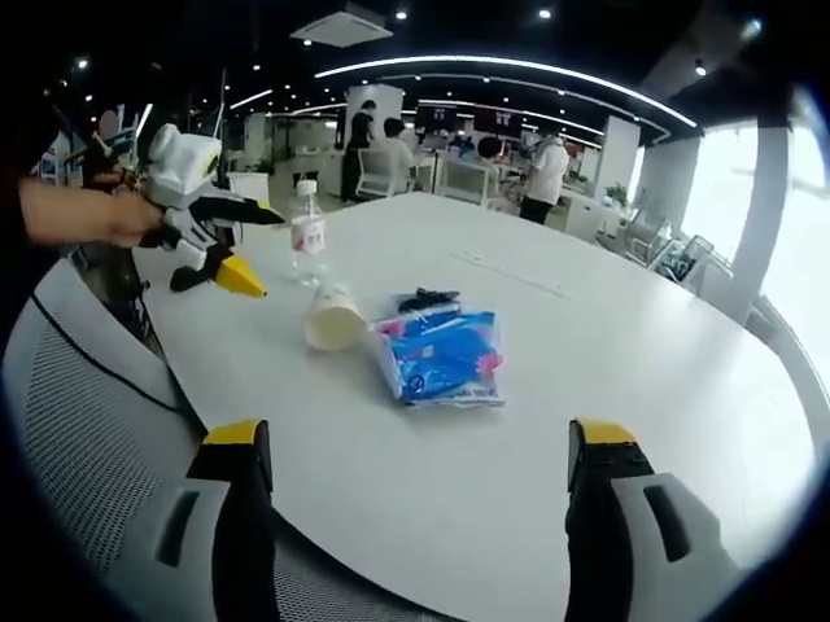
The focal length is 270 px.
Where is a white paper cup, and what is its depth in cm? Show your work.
Position in the image: (332, 327)
Edge pixels: (310, 308), (362, 332)
Span in the image = √((362 − 310)² + (332 − 308)²) = 57 px
Real span ≈ 6.9 cm
Depth = focal length × real span / span in the image = 270 × 6.9 / 57 = 32.7 cm
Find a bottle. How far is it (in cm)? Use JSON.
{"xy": [306, 219], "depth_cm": 38.9}
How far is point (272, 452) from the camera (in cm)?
20.5
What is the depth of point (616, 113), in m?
3.17
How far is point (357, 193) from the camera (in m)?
2.79
